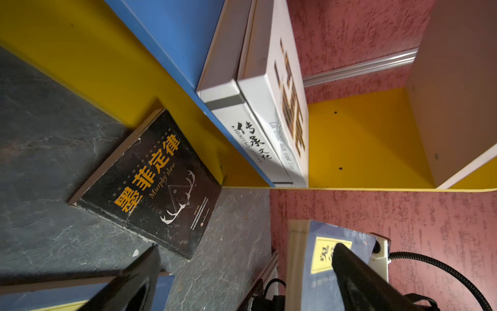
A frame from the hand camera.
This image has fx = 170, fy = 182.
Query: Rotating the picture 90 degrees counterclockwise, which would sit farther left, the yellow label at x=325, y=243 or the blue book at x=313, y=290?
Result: the yellow label
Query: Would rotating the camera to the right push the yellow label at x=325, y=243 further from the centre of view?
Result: no
